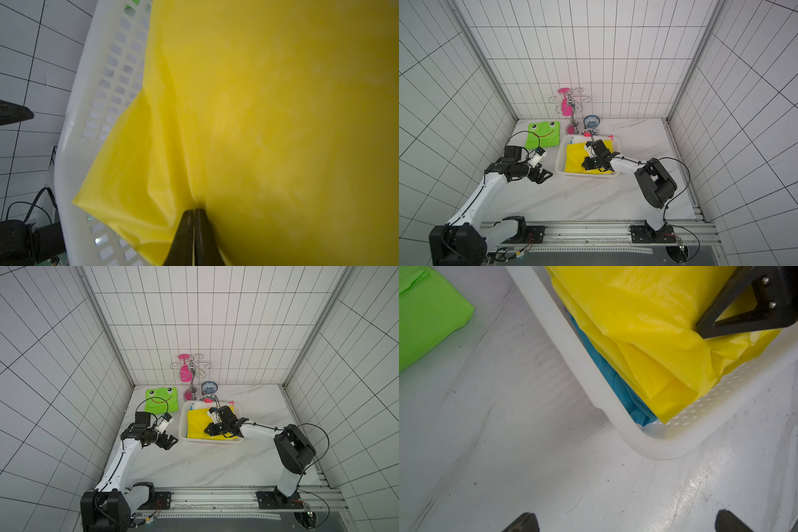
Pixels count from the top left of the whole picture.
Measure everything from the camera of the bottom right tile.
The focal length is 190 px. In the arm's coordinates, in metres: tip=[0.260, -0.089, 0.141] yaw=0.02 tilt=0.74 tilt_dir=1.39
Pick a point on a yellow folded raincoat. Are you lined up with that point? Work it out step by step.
Yellow folded raincoat: pixel (634, 302)
Spot straight below the gripper: (598, 487)
Error right in the image ≈ 0.015 m
Error up in the image ≈ 0.140 m
Image right, in the arm's axes = (cos(yaw), sin(yaw)) = (cos(0.02), sin(0.02)) = (1.000, 0.020)
Image up, in the arm's axes = (-sin(yaw), cos(yaw)) = (-0.020, 1.000)
Move = error right × image right + error up × image up = 0.015 × (1.000, 0.020) + 0.140 × (-0.020, 1.000) = (0.012, 0.140) m
Goal = tip + move = (0.260, -0.089) + (0.012, 0.140) = (0.272, 0.051) m
Distance to move = √(0.012² + 0.140²) = 0.141 m
Lined up (within 0.02 m)? 0.141 ≥ 0.02, so no
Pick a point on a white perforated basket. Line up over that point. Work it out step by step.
White perforated basket: pixel (564, 340)
Spot straight below the gripper: (598, 487)
Error right in the image ≈ -0.036 m
Error up in the image ≈ 0.108 m
Image right, in the arm's axes = (cos(yaw), sin(yaw)) = (cos(0.02), sin(0.02)) = (1.000, 0.020)
Image up, in the arm's axes = (-sin(yaw), cos(yaw)) = (-0.020, 1.000)
Move = error right × image right + error up × image up = -0.036 × (1.000, 0.020) + 0.108 × (-0.020, 1.000) = (-0.038, 0.107) m
Goal = tip + move = (0.260, -0.089) + (-0.038, 0.107) = (0.222, 0.018) m
Distance to move = √((-0.038)² + 0.107²) = 0.114 m
Lined up before the move (within 0.02 m)? 0.114 ≥ 0.02, so no
